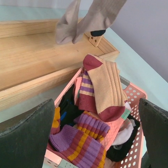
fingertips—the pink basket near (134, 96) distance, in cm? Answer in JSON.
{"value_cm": 34.1}
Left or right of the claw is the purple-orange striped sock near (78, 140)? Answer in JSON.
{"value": "left"}
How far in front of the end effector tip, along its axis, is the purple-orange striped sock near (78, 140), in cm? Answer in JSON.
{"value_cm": 2.4}
